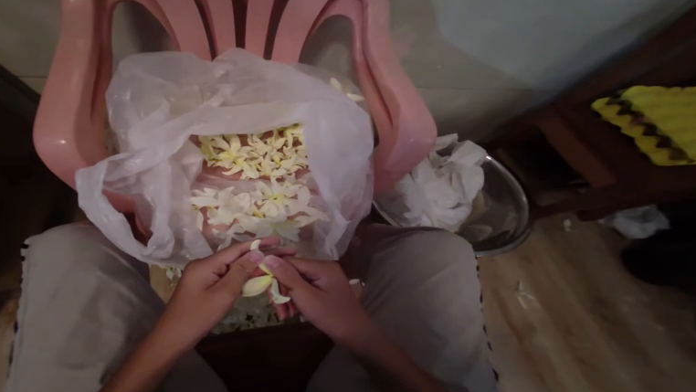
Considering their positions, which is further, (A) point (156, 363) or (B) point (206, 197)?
(B) point (206, 197)

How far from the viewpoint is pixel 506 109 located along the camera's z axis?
3.937 ft

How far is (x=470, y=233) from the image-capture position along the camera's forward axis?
1302 millimetres

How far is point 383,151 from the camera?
52.8 centimetres

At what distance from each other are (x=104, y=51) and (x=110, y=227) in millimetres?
367

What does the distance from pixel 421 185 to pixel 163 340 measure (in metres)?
0.898

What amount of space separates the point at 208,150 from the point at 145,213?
191 mm

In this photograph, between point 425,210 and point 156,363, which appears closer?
point 156,363

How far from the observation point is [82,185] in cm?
28.2

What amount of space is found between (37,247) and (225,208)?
247mm

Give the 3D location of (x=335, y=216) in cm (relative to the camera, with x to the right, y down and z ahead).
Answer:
(-1.9, 3.8, 40.9)

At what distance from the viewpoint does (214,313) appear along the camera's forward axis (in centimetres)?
24.7

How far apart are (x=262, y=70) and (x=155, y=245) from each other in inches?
15.17

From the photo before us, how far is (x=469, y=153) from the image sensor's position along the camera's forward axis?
0.914 meters

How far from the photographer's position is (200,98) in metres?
0.439

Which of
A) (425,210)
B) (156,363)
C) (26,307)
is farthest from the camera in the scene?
(425,210)

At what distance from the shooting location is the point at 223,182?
0.464m

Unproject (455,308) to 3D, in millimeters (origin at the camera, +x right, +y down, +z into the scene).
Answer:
(125, 180, 402)

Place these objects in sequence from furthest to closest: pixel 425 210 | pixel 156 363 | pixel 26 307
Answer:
pixel 425 210
pixel 26 307
pixel 156 363

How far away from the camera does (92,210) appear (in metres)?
0.287

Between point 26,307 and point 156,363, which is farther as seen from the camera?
point 26,307

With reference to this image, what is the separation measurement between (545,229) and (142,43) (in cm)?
163.3

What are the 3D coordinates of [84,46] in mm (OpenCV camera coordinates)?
(-361, -278, 316)
